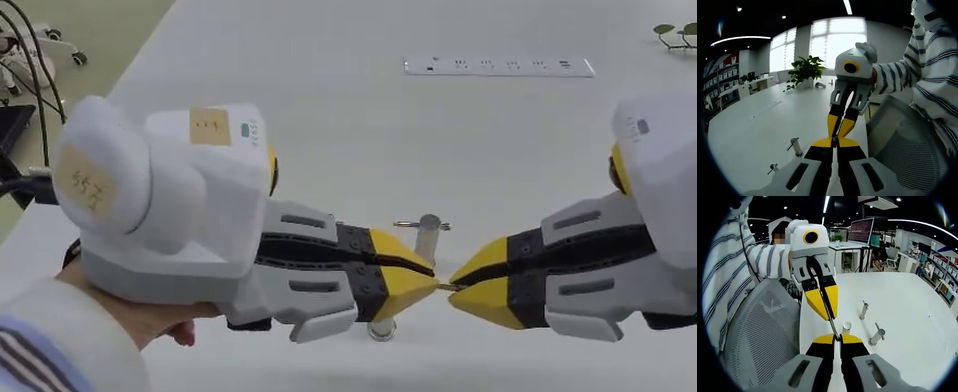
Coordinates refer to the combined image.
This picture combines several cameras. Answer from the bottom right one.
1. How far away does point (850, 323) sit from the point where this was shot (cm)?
Approx. 18.6cm
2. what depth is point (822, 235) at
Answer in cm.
Approx. 12.4cm
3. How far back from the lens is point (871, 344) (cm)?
Approx. 19.2cm
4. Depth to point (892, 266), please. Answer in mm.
Approx. 1803mm
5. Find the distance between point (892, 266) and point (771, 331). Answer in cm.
Approx. 255.1cm
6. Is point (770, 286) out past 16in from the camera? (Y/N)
N
